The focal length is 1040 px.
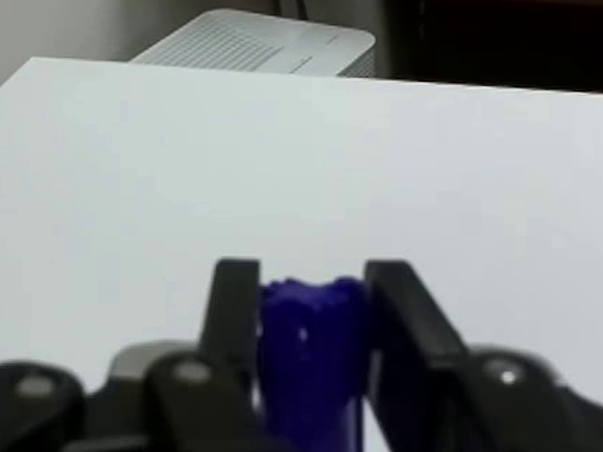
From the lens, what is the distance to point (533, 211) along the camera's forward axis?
51.8cm

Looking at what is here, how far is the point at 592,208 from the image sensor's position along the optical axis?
0.518 meters

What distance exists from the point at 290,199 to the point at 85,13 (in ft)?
2.588

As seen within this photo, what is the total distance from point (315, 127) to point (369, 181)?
0.065m

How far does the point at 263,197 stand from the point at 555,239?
14.2 centimetres

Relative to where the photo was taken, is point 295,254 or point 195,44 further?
point 195,44

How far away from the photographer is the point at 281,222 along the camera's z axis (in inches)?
20.49

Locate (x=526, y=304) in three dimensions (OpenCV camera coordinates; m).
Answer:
(0.092, 0.033, 0.462)

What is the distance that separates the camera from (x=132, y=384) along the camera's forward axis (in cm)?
12.8

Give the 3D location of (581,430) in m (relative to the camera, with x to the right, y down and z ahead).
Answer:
(0.030, 0.022, 0.120)

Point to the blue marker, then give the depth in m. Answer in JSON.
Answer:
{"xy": [311, 358], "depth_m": 0.159}

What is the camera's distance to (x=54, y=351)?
446 mm

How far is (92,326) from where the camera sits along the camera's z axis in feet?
1.504

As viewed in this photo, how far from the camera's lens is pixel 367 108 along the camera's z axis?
2.003ft

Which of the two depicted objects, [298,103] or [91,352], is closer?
[91,352]

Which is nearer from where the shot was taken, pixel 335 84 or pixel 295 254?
pixel 295 254

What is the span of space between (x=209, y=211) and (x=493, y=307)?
0.492 feet

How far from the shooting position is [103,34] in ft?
4.236
